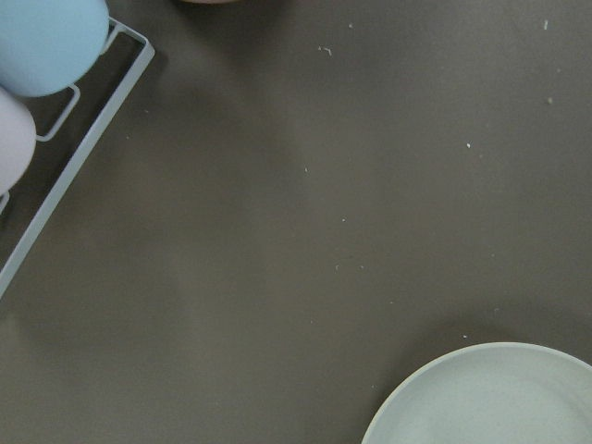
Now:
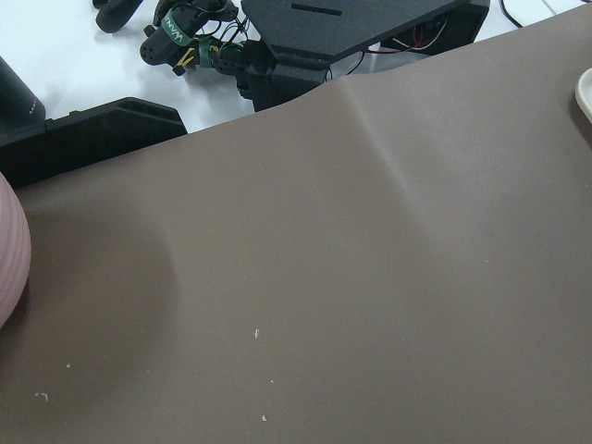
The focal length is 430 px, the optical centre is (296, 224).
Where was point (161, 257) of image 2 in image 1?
out of view
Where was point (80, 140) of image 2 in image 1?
out of view
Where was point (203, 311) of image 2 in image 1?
out of view
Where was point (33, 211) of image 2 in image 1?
out of view
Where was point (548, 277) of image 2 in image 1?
out of view
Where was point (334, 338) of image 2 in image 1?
out of view
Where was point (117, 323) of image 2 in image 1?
out of view
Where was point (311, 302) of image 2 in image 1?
out of view
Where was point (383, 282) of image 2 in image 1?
out of view
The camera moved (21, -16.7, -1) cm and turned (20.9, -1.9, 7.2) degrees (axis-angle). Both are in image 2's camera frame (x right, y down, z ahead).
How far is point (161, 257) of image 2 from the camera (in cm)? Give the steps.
Same point in image 1: out of view, so can't triangulate
Estimated depth ≈ 36.3 cm
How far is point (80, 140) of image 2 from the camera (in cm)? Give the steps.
Same point in image 1: out of view, so can't triangulate
Estimated depth ≈ 38.7 cm
